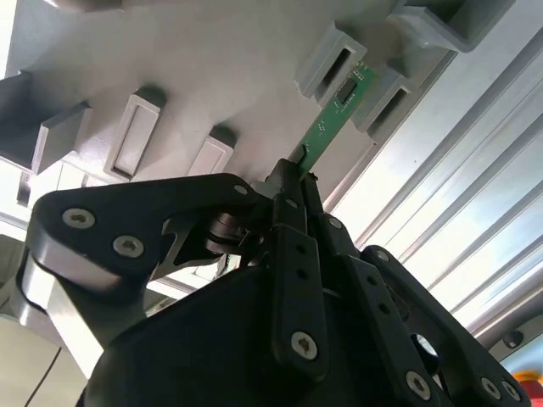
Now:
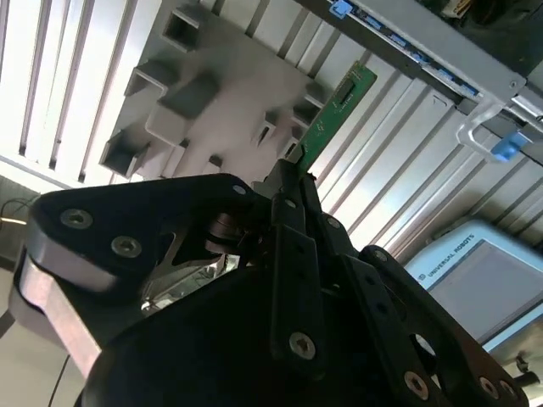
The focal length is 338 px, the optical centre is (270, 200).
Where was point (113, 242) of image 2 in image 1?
on the gripper
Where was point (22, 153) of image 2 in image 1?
out of view
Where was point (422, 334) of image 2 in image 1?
on the gripper
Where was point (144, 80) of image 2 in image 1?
out of view
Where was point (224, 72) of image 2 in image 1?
out of view
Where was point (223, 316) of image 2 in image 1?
on the gripper
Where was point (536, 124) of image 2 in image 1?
out of view
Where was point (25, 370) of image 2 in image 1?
out of view
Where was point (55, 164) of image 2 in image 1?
out of view
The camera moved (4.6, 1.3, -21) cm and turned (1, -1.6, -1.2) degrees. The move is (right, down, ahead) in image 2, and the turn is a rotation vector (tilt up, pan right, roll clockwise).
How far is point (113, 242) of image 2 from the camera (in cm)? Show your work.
Match in image 1: it moves with the camera, so can't triangulate
Depth by eye ≈ 7.4 cm
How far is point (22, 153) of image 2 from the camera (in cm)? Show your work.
Match in image 1: out of view, so can't triangulate
Depth by eye ≈ 44.1 cm
